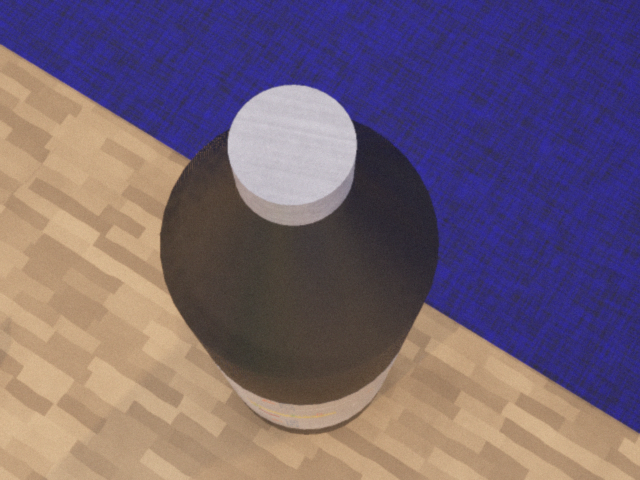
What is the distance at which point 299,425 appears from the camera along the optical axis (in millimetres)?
442

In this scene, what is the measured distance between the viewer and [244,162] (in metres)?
0.212

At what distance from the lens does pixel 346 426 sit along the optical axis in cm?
50.1

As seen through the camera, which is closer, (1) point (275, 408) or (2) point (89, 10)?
(1) point (275, 408)

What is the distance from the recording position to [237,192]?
22.9cm

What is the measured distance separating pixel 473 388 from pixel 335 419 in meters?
0.107

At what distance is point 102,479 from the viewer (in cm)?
49.3

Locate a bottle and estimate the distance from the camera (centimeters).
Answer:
(300,257), 23.8 centimeters

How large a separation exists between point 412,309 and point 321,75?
1282 mm

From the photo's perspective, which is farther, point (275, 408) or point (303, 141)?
point (275, 408)

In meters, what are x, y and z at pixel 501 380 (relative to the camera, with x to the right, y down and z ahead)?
(0.101, 0.078, 0.508)

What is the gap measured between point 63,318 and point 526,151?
109.9 cm

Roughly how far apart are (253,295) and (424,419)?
27.4 centimetres

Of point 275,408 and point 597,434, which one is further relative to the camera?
point 597,434

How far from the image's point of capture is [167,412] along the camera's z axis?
503mm

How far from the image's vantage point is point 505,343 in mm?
1401

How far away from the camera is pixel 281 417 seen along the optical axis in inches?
16.32

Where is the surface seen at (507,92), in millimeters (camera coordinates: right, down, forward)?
(311, -244, 1517)
